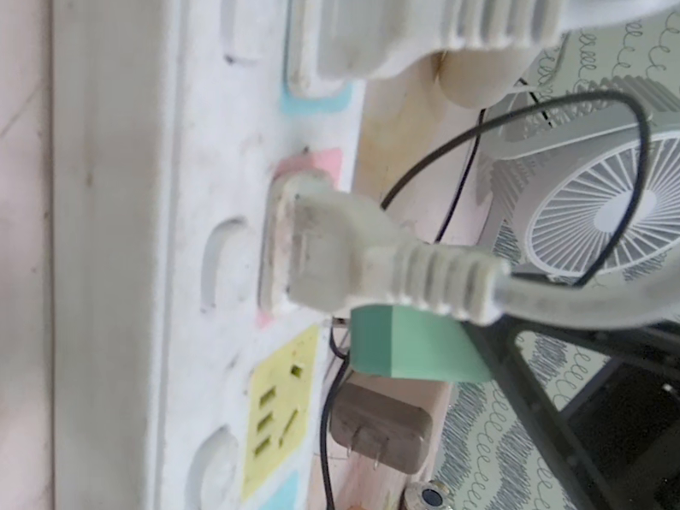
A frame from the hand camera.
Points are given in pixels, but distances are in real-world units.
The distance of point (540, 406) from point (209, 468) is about 14.9 cm.
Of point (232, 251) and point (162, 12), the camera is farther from point (232, 251).
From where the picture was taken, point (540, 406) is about 22.7 cm away.
